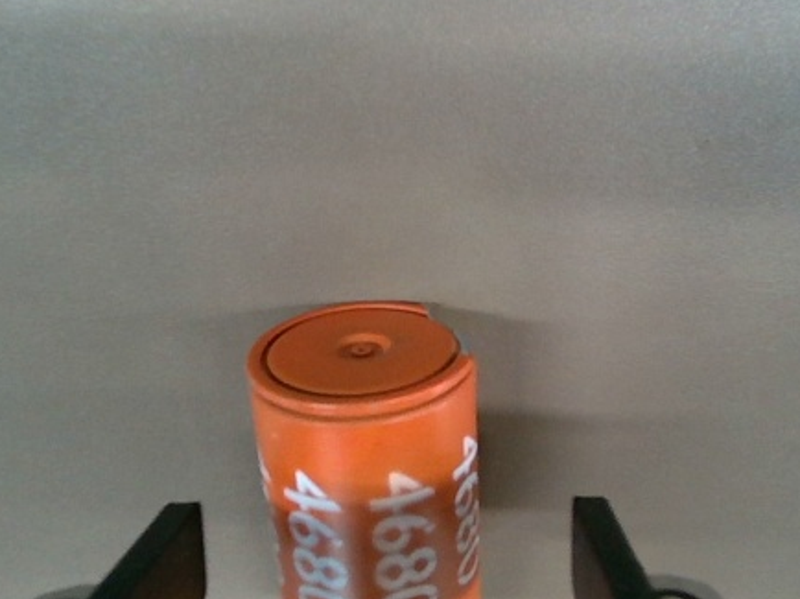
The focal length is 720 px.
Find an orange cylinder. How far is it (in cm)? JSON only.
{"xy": [362, 387], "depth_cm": 13.0}
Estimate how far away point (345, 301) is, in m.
0.162
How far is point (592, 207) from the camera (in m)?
0.154
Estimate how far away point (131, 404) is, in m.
0.171
